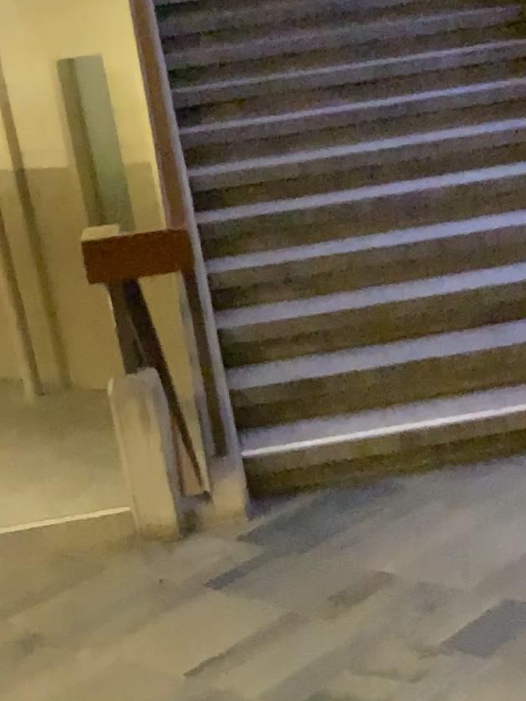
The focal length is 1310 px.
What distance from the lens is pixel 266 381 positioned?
15.5 feet

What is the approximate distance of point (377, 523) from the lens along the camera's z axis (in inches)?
157

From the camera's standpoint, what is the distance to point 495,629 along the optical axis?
3.13 meters

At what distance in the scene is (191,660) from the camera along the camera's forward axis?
323 centimetres

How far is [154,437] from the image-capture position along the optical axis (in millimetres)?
4172

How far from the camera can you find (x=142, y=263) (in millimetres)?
4062

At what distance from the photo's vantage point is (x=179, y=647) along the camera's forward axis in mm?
3316

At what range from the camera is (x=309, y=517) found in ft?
13.6

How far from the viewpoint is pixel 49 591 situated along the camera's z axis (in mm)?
3857
